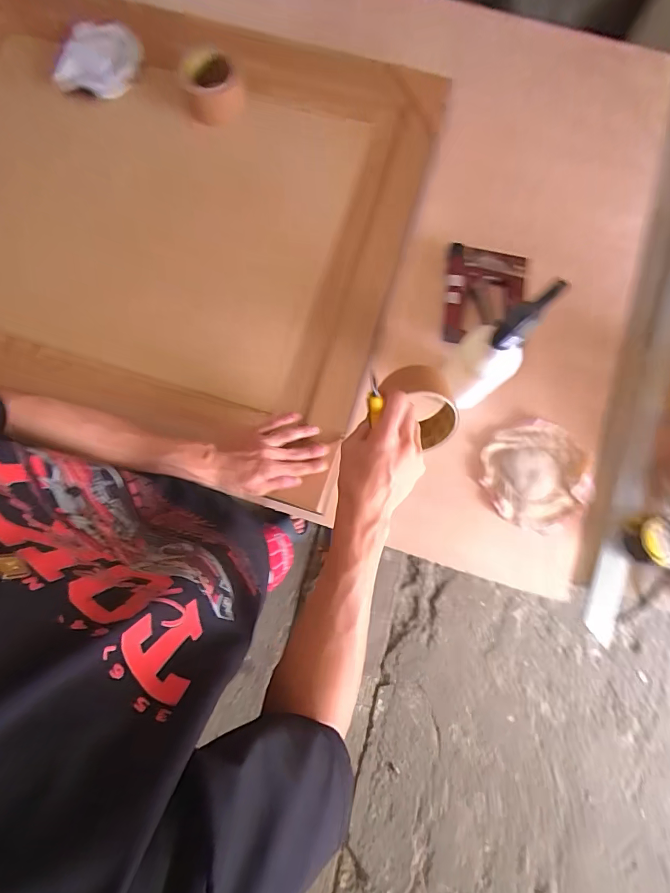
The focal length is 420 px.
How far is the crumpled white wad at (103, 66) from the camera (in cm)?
68.4
